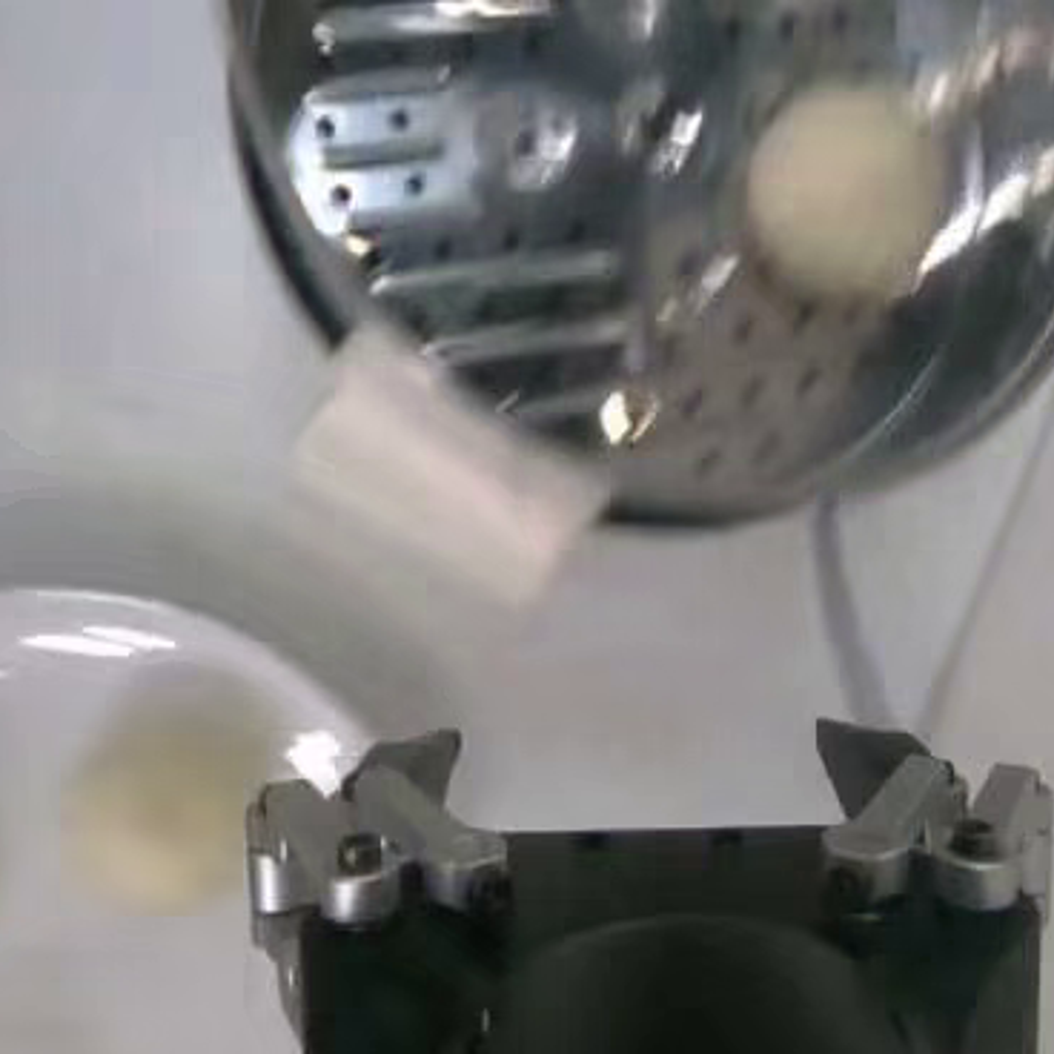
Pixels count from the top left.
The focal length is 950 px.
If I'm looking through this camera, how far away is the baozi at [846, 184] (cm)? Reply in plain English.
From the viewpoint of this photo, the baozi at [846, 184] is 32.2 centimeters away.

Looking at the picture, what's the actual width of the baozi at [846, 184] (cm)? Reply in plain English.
The width across the baozi at [846, 184] works out to 6.7 centimeters.

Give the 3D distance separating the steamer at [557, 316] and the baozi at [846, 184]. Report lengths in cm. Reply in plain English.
The distance from the steamer at [557, 316] to the baozi at [846, 184] is 10.9 centimeters.

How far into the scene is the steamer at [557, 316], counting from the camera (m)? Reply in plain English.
The steamer at [557, 316] lies at roughly 0.334 meters from the camera.

